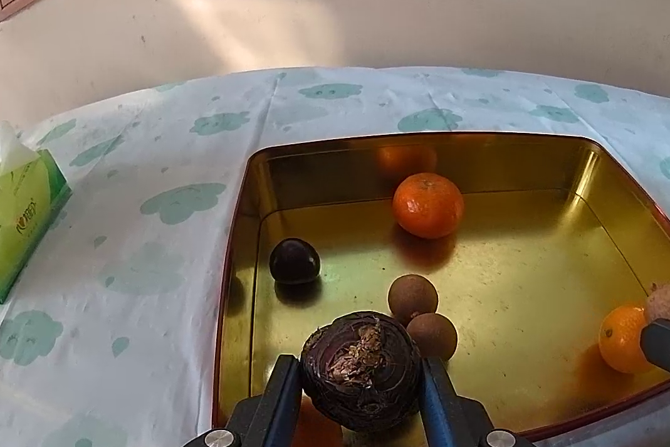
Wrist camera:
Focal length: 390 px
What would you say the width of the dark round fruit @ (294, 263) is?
Roughly 2.7 centimetres
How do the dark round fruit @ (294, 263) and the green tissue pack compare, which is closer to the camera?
The dark round fruit
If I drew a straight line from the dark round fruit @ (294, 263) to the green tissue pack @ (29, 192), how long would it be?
Roughly 24.7 centimetres
